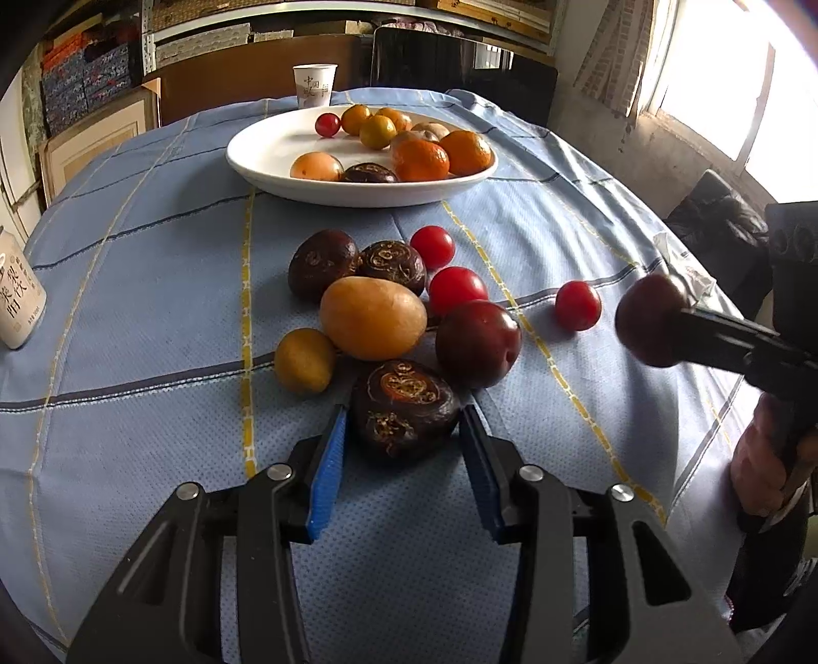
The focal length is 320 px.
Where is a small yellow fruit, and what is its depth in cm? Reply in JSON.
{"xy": [304, 360], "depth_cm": 12.2}
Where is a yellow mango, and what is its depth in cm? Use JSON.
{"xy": [373, 317], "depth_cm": 12.1}
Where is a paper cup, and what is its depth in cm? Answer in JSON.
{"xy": [315, 85], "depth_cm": 36.5}
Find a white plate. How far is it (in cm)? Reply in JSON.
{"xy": [266, 159], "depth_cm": 25.0}
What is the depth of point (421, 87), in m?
1.005
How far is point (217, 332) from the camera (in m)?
0.147
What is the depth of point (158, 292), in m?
0.156
